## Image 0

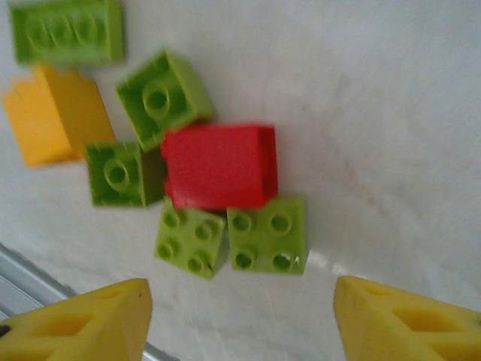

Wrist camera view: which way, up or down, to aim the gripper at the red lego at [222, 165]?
up
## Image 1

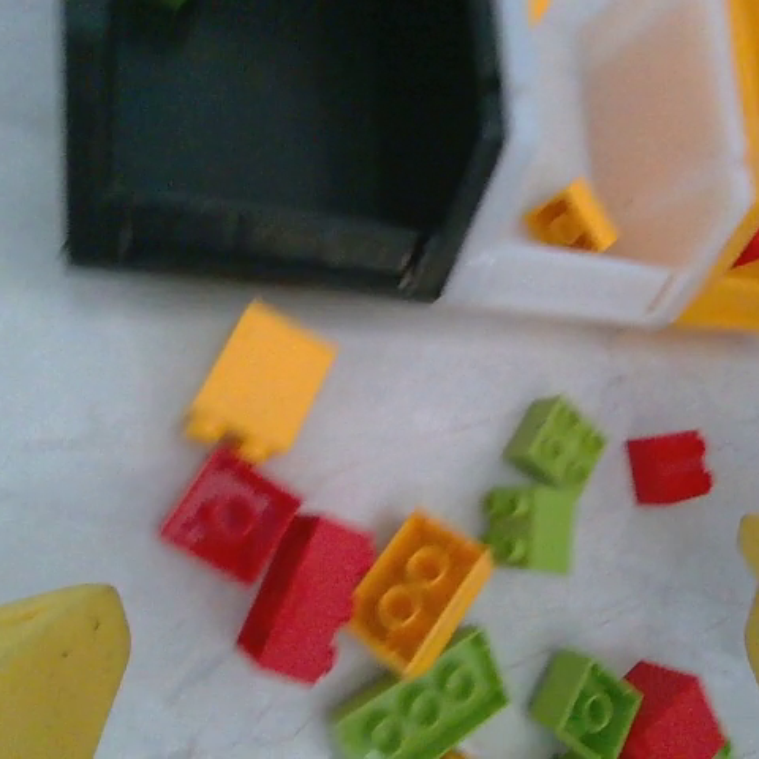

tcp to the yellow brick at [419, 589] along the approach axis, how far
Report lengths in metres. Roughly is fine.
0.09
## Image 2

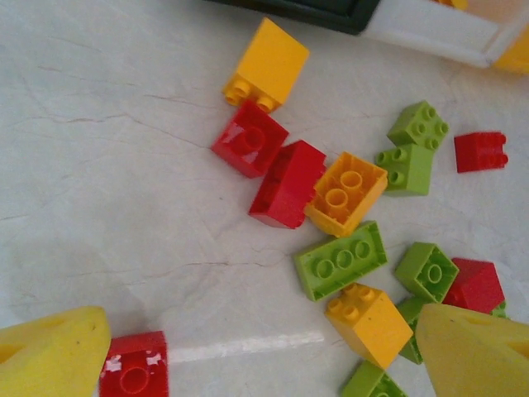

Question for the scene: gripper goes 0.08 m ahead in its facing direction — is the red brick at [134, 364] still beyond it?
No
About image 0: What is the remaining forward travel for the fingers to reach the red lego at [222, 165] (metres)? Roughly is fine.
0.03
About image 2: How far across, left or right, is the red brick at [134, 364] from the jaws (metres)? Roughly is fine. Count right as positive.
-0.06
